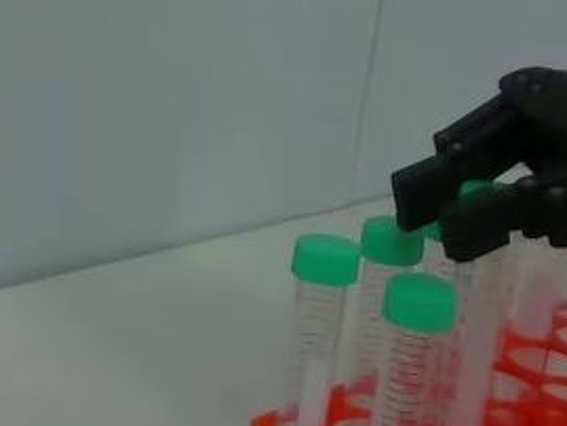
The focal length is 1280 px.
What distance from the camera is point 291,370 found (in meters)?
0.42

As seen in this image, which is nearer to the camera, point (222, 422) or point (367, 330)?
point (367, 330)

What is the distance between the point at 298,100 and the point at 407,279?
0.37 metres

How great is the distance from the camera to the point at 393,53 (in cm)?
80.1

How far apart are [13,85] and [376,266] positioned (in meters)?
0.25

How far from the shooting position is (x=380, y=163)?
829 mm

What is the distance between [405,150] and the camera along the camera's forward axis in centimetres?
84.5

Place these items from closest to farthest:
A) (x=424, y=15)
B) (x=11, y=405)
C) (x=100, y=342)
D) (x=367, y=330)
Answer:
1. (x=367, y=330)
2. (x=11, y=405)
3. (x=100, y=342)
4. (x=424, y=15)

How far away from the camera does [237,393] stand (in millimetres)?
561

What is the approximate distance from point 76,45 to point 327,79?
0.19 m

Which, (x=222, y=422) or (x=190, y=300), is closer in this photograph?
(x=222, y=422)

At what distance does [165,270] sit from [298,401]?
0.27 m

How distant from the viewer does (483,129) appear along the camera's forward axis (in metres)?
0.42

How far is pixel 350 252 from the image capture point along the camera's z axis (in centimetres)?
40.7

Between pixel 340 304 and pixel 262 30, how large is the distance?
1.086 feet

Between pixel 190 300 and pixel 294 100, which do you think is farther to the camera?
pixel 294 100

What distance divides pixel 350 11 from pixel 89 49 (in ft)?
0.63

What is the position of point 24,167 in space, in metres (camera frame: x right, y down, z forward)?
(-0.127, -0.022, 0.624)

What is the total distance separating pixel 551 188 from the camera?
389 millimetres

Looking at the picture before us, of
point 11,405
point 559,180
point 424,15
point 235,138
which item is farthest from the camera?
point 424,15

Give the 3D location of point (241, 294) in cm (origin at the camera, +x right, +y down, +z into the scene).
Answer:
(-2.2, 4.2, 66.4)

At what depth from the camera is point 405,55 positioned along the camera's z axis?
81.0 cm

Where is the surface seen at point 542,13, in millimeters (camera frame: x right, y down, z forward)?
(175, -136, 903)
